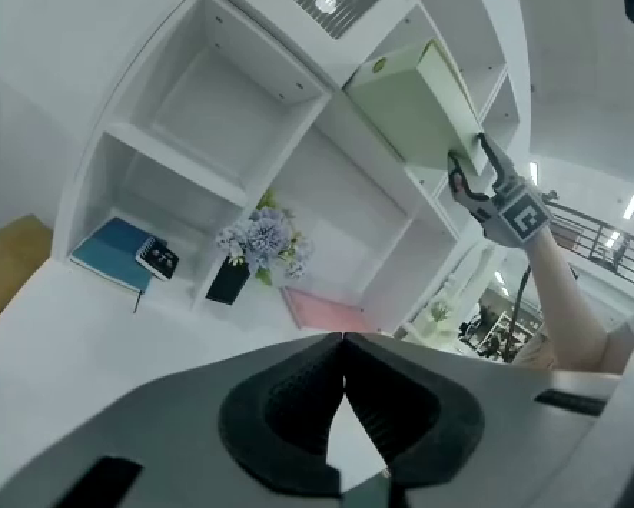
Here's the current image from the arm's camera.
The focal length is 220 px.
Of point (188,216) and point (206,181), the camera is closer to point (206,181).
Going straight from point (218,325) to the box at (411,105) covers 0.529 metres.
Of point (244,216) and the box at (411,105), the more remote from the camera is point (244,216).
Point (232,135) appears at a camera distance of 0.469 metres.
